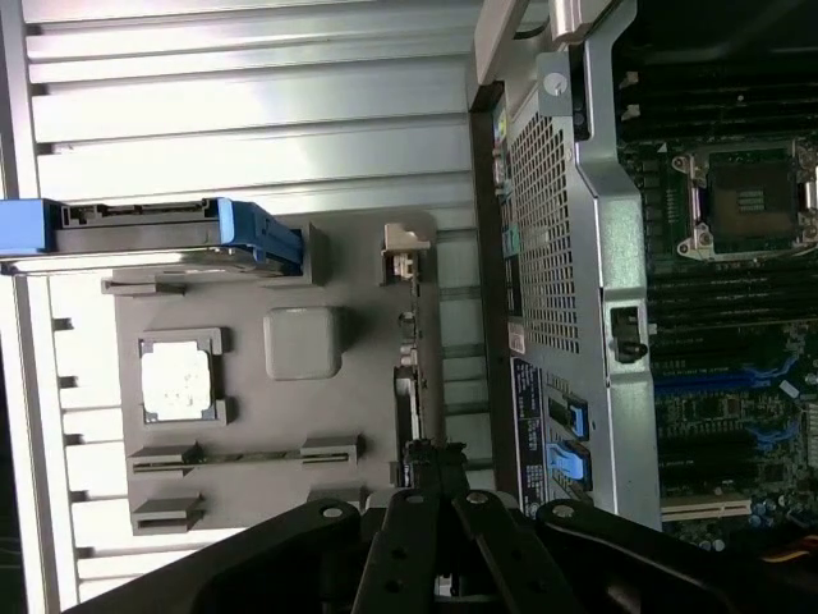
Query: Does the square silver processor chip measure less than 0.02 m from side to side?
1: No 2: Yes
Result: 1
